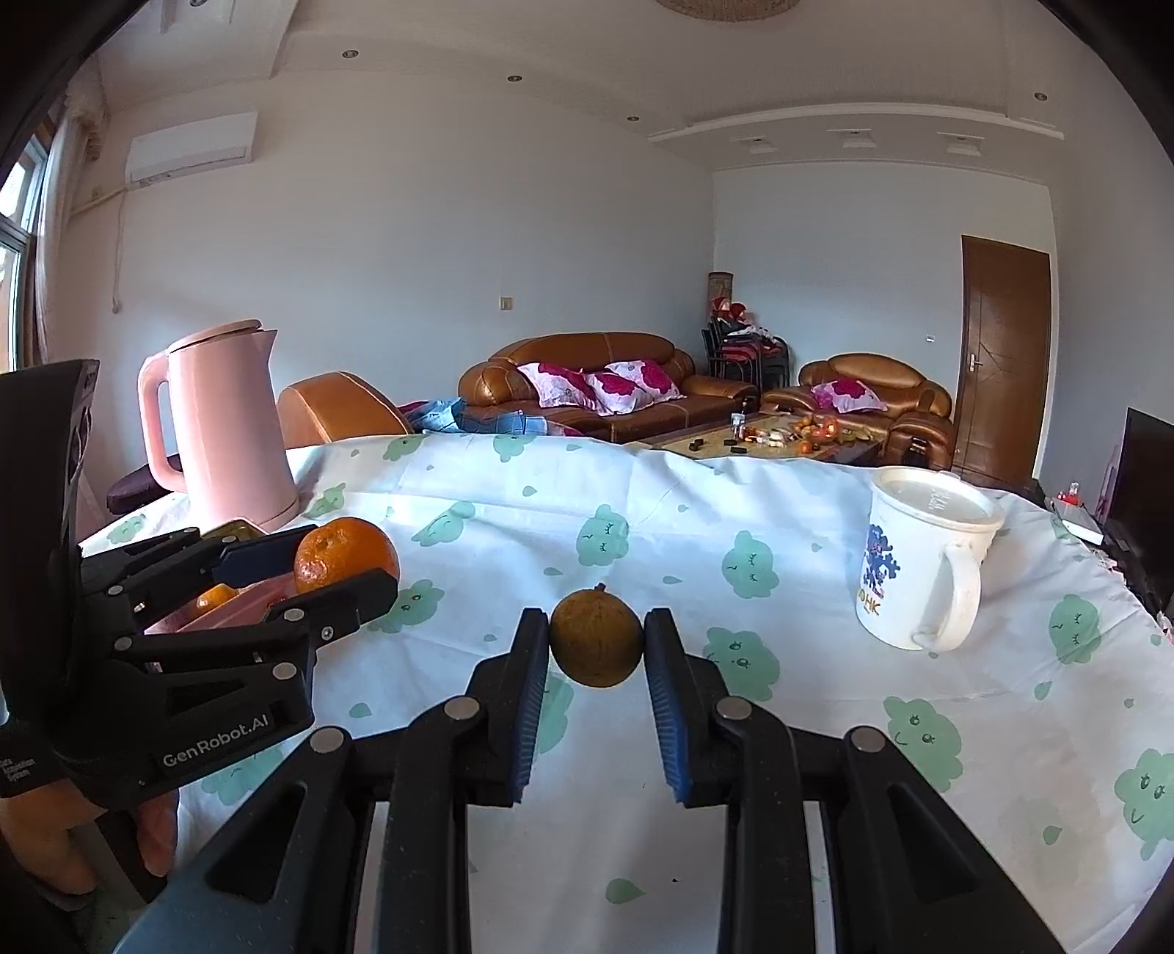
Question: Camera-frame coordinates of the tangerine (x right, y down, z forward), in m?
Answer: (-0.094, 0.021, 0.150)

